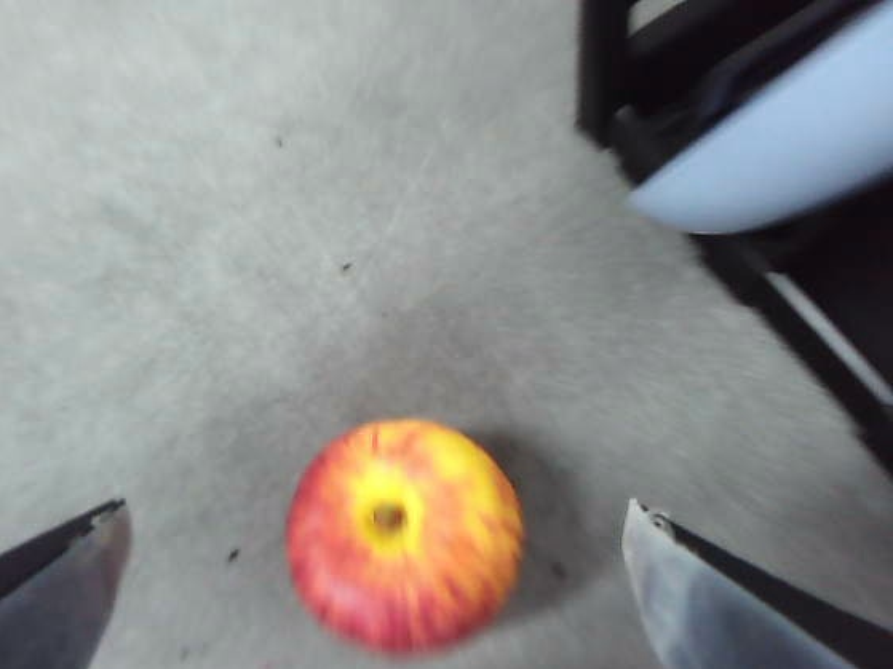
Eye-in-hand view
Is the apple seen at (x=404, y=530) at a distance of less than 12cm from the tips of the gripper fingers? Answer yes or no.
yes

